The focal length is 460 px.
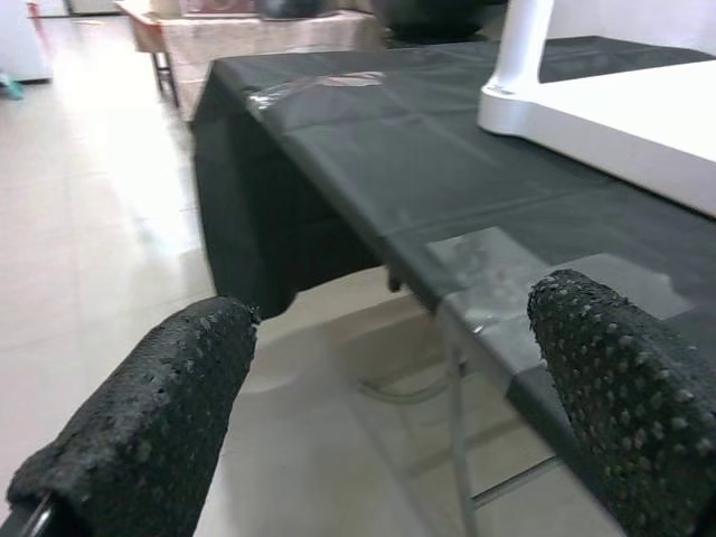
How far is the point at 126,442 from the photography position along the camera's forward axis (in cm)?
5.9

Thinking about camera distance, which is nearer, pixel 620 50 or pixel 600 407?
pixel 600 407

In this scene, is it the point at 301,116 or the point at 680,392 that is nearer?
the point at 680,392

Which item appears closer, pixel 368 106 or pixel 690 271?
pixel 690 271

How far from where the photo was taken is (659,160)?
35.4 centimetres

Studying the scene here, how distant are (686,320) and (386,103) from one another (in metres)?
0.401

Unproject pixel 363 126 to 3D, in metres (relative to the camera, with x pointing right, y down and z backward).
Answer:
(-0.005, -0.146, -0.475)

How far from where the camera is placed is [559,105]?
42.9 cm

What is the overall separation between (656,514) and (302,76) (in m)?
0.664

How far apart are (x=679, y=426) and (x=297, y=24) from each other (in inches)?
53.80

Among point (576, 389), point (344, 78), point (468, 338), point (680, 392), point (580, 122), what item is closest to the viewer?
point (680, 392)

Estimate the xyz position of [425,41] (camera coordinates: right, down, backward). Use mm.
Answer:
(141, -551, -1116)

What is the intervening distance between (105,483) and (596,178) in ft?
1.371

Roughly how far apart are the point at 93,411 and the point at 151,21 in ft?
4.317

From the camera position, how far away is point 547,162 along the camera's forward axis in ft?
1.362

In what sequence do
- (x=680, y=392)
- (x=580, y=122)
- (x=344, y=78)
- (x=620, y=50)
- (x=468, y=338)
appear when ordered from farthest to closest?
(x=620, y=50) → (x=344, y=78) → (x=580, y=122) → (x=468, y=338) → (x=680, y=392)

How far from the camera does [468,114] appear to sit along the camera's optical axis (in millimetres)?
519

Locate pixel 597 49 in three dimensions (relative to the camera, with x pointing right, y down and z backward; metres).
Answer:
(0.430, -0.406, -0.852)

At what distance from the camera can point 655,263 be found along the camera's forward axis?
0.940 feet

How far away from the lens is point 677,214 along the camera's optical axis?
34.3cm

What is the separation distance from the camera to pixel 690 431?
59mm

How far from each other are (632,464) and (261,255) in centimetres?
85.7

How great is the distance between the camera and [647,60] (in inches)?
31.32
